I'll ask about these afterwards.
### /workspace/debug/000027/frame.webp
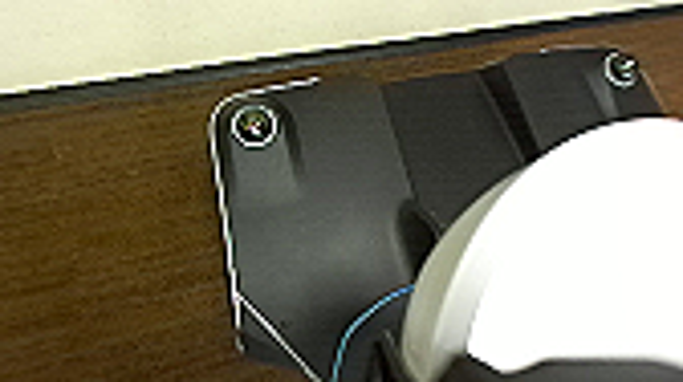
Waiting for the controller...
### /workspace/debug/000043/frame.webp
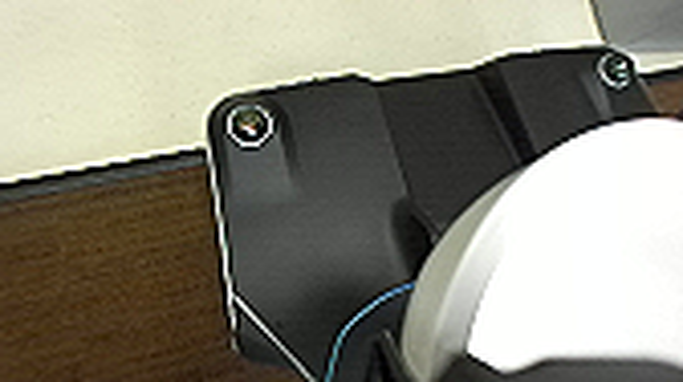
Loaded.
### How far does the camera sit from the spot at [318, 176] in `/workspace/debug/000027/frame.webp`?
roughly 45.0 cm

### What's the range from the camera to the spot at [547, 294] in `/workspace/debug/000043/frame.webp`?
roughly 14.0 cm

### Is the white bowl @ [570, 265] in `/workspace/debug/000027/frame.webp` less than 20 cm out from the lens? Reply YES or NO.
YES

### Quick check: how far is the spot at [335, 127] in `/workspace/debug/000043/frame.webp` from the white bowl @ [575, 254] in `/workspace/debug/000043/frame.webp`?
roughly 36.2 cm

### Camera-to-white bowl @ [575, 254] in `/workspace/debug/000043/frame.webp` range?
roughly 13.9 cm

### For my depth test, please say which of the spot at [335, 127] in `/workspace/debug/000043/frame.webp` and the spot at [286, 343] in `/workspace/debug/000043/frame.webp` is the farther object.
the spot at [335, 127] in `/workspace/debug/000043/frame.webp`

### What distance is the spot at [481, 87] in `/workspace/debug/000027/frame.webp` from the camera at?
roughly 56.3 cm

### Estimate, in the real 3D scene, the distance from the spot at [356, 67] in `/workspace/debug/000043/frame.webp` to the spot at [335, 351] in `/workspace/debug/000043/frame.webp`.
roughly 61.1 cm

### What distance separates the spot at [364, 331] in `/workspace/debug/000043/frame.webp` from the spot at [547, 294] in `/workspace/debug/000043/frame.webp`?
roughly 28.8 cm

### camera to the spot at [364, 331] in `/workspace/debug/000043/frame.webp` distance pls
roughly 39.9 cm

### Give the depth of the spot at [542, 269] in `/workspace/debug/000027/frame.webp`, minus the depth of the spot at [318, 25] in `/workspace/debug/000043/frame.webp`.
-67.8 cm

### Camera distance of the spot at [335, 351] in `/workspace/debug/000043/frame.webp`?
roughly 38.3 cm

